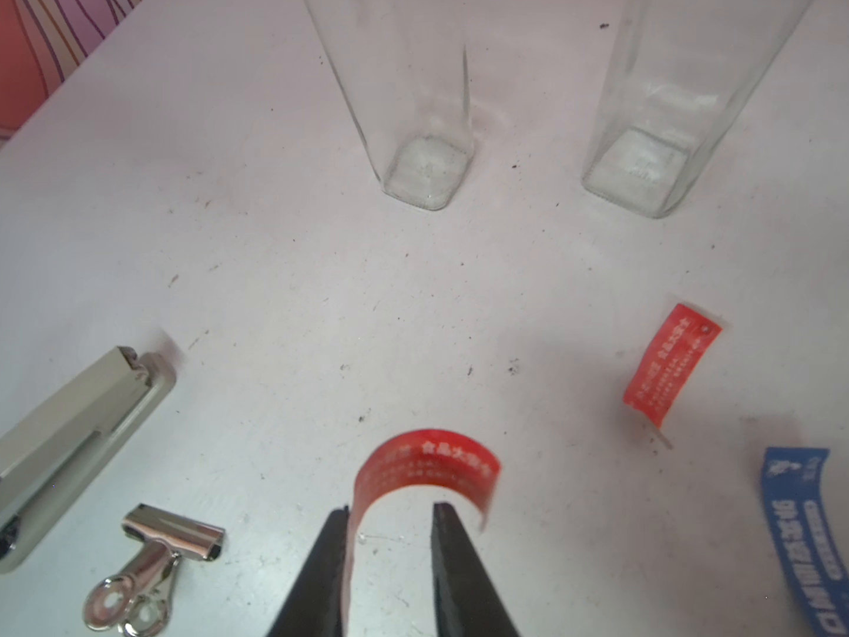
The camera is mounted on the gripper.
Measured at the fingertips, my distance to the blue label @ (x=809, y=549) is 184 mm.
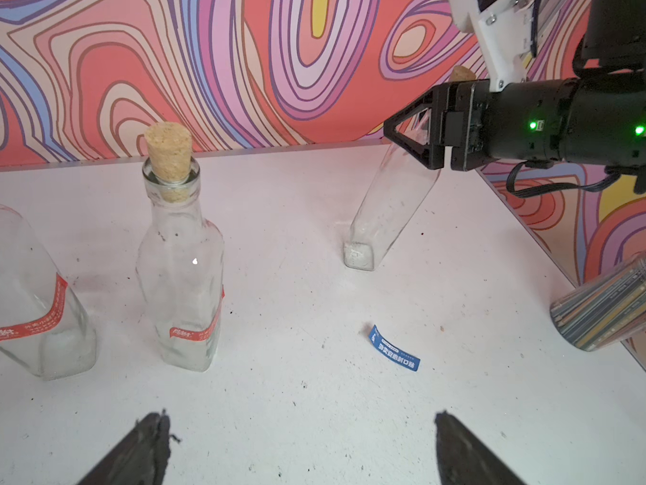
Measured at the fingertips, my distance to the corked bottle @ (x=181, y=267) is 147 mm.
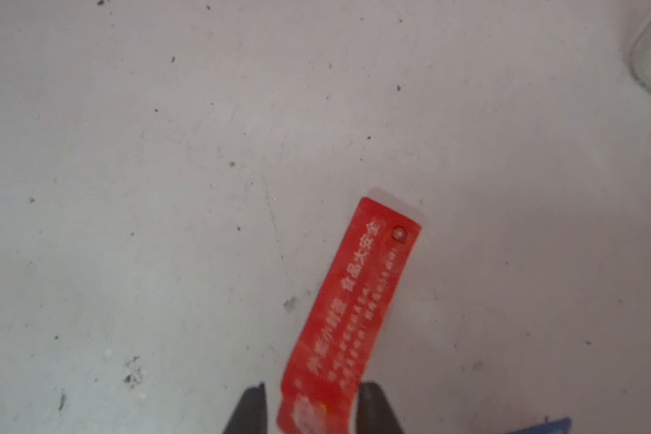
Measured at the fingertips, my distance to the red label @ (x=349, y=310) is 41 mm.
